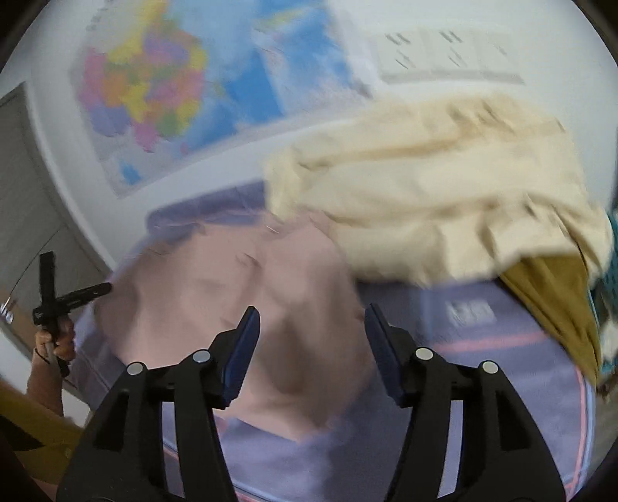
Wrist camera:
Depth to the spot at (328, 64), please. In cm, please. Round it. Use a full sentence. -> The spot at (328, 64) has a depth from the camera of 29 cm.
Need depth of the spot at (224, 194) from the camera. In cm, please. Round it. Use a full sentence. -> The z-distance from the camera to the spot at (224, 194) is 51 cm.
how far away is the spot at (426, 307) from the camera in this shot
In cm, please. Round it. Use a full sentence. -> The camera sees the spot at (426, 307) at a depth of 21 cm.
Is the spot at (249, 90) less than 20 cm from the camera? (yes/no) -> no
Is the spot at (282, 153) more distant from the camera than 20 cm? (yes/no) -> yes
